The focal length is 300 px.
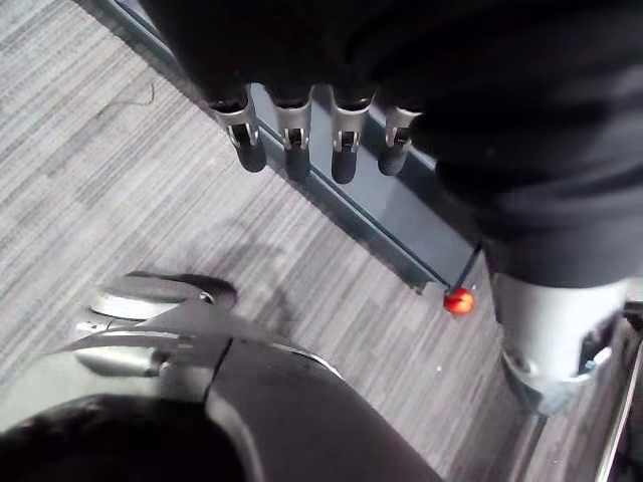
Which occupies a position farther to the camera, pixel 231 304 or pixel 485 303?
pixel 485 303

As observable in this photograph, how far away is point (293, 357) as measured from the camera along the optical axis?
0.171 meters

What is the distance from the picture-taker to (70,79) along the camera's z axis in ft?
1.679

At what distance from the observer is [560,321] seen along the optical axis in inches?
3.32

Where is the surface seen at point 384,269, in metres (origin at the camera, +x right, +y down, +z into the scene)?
(0.115, 0.043, 0.657)

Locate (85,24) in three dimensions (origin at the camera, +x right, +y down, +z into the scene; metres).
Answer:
(-0.426, -0.390, 0.524)

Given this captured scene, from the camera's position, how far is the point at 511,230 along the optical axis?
7.3 centimetres

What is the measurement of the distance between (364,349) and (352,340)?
0.033m

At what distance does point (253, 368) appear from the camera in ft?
0.498

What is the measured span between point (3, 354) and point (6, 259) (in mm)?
145

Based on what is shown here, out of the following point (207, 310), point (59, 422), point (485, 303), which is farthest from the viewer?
point (485, 303)

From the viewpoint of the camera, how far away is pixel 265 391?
0.137 meters

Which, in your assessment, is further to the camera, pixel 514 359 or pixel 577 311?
pixel 514 359

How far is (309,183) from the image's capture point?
601 mm

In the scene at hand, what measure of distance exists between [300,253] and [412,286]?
0.260m

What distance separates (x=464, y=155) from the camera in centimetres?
6.5

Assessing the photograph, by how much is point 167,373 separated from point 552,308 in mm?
158

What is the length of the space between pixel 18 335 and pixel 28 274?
0.310ft

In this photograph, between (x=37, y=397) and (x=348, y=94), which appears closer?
(x=348, y=94)

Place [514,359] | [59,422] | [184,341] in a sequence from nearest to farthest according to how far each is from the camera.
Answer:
[514,359] < [59,422] < [184,341]

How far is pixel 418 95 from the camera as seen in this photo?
0.061 metres

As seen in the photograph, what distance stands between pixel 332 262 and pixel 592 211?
0.566m

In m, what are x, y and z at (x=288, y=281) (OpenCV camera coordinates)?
(-0.082, 0.063, 0.595)
